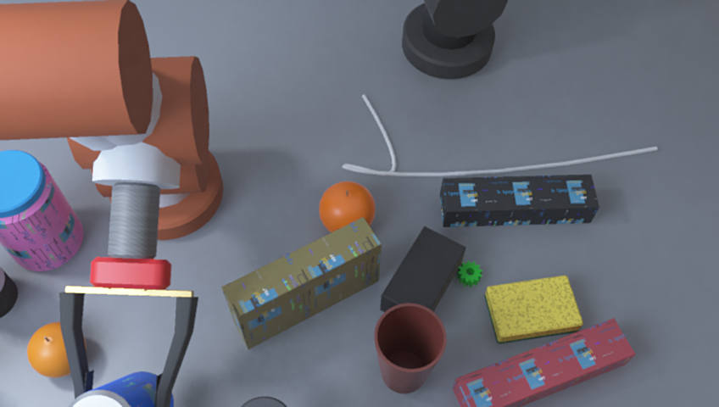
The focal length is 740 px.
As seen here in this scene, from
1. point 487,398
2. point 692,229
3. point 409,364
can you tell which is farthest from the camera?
point 692,229

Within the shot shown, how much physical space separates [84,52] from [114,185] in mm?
194

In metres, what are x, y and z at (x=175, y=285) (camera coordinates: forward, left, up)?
(0.881, 0.219, -0.098)

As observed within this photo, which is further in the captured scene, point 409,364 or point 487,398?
point 409,364

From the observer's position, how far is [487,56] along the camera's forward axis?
3.429ft

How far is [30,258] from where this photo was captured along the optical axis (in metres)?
0.852

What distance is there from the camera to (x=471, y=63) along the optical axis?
3.367 ft

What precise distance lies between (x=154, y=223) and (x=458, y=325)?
1.209ft

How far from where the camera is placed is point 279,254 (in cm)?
90.4

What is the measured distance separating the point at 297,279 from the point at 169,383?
0.170 metres

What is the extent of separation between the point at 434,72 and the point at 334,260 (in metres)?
0.374

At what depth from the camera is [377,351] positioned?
0.728 metres

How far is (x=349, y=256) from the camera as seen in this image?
2.606 ft

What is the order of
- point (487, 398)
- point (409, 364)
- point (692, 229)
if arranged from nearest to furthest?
point (487, 398), point (409, 364), point (692, 229)

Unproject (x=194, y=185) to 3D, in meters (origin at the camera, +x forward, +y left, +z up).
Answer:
(0.836, 0.187, 0.021)

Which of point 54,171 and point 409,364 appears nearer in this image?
point 409,364

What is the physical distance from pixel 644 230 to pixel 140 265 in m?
0.612

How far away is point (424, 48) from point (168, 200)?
1.353 feet

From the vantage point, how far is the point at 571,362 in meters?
0.800

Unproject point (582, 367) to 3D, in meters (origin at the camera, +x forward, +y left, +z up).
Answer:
(0.797, -0.241, -0.177)

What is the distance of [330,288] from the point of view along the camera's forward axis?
0.826 meters

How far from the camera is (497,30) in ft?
3.615
